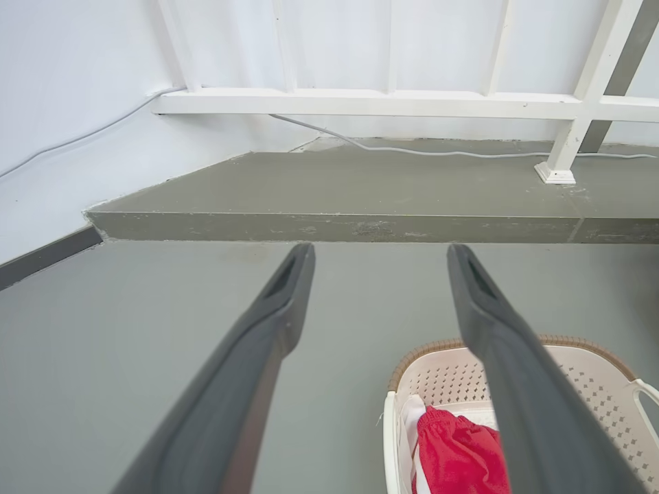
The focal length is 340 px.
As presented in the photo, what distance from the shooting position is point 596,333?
0.512 meters

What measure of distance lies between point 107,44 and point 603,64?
867 mm

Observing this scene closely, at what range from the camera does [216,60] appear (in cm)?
69.2

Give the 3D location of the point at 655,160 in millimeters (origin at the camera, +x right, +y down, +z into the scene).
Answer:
(834, -222, 743)

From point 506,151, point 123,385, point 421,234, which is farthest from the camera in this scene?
point 506,151

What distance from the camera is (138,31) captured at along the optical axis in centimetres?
59.3

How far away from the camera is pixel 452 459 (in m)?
0.336

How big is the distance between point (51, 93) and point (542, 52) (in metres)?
0.903

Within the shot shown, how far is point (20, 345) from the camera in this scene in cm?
59.8

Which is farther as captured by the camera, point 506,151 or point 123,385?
point 506,151

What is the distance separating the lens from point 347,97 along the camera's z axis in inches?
24.76

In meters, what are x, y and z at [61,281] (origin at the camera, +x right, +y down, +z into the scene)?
(-0.514, 0.066, 0.693)

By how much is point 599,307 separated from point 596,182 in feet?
1.051

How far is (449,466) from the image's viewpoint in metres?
0.334

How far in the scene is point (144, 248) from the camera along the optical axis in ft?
2.433

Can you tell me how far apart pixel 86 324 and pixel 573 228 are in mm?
928

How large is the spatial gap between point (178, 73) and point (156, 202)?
0.842 feet

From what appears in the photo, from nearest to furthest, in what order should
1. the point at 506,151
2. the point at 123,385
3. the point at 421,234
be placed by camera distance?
the point at 123,385 < the point at 421,234 < the point at 506,151

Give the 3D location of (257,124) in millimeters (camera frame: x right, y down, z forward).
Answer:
(-172, -297, 825)

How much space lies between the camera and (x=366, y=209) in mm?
671

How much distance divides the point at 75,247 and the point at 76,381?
312 mm

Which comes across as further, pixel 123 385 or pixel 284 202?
pixel 284 202

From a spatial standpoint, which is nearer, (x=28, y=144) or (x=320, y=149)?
(x=28, y=144)
